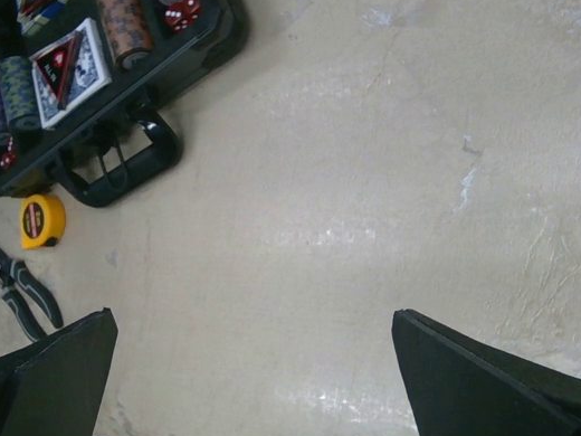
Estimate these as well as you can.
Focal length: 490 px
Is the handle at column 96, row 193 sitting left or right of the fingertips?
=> Left
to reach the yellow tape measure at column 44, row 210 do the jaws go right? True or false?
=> False
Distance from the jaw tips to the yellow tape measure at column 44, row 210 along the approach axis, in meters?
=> About 0.290 meters
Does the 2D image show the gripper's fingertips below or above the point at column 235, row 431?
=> Above
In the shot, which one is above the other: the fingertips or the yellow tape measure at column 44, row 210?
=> The yellow tape measure at column 44, row 210
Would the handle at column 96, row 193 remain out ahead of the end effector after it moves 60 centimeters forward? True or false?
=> False
